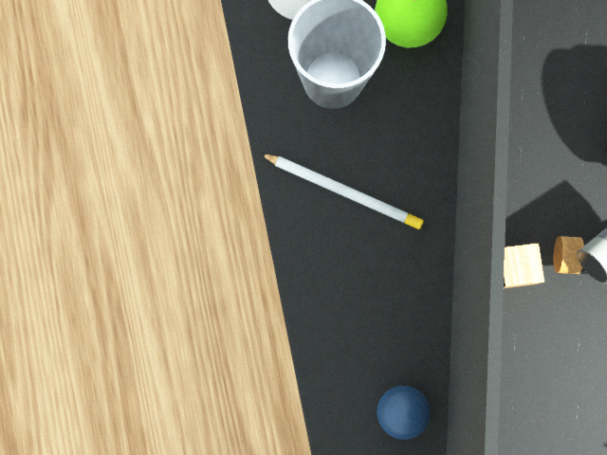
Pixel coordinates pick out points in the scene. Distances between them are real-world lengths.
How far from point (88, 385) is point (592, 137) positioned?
3.554ft

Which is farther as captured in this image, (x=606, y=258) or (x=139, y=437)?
(x=139, y=437)

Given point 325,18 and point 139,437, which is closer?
point 325,18

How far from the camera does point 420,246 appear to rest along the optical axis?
2.718 ft

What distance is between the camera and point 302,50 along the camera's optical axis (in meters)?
0.80

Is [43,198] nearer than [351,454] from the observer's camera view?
No

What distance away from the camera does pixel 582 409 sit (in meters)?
0.81

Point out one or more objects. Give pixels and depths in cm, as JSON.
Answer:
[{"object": "ball", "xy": [403, 412], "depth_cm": 76.9}, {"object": "pen", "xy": [345, 191], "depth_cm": 82.6}]

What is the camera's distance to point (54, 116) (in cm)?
172.1

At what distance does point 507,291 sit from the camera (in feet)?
2.69

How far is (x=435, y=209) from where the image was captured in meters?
0.83

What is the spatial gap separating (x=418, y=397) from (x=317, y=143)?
9.10 inches

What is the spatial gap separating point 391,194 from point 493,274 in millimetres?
196

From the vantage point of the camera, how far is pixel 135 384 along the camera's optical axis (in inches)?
65.39

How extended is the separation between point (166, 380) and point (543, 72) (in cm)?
100.9

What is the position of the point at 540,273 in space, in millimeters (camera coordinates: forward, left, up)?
(791, -192, -37)

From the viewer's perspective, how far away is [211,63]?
1.73 meters

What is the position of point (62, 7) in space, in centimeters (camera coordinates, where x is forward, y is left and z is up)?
(174.6, 43.2, 39.4)
